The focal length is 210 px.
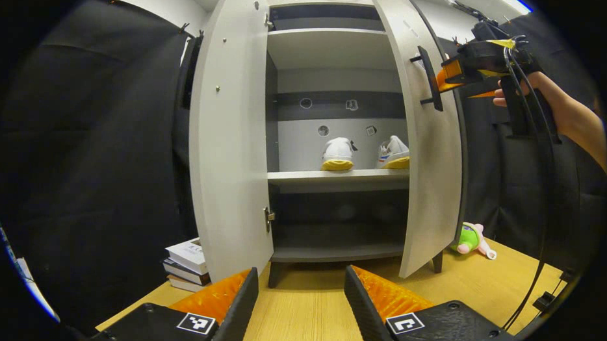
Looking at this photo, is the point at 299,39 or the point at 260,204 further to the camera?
the point at 299,39

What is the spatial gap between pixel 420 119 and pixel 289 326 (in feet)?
1.569

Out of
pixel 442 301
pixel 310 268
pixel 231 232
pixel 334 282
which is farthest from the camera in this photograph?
pixel 310 268

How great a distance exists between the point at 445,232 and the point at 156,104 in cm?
113.1

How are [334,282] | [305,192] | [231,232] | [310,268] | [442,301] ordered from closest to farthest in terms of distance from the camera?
[231,232]
[442,301]
[334,282]
[310,268]
[305,192]

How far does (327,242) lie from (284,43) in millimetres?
631

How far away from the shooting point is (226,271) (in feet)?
0.698

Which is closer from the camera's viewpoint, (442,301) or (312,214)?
(442,301)

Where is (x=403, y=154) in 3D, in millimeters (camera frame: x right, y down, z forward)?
(212, -40, 403)

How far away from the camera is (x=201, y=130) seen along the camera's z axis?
0.624 feet

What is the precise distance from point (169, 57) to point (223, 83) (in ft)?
3.061

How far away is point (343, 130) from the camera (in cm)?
69.1

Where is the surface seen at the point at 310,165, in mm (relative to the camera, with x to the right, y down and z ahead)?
(23, -18, 709)

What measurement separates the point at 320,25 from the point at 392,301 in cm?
81.0

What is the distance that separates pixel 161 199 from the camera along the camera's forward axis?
2.442 feet

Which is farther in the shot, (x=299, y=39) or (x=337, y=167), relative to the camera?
(x=299, y=39)

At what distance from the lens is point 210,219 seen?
20.1cm

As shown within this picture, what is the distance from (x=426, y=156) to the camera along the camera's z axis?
0.265 m

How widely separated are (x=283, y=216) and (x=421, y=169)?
1.726 ft

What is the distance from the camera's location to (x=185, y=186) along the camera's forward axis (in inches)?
33.92

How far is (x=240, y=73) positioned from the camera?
0.960ft

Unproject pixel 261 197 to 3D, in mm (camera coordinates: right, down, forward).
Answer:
(-82, 60, 398)

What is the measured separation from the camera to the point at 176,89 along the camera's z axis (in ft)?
2.710
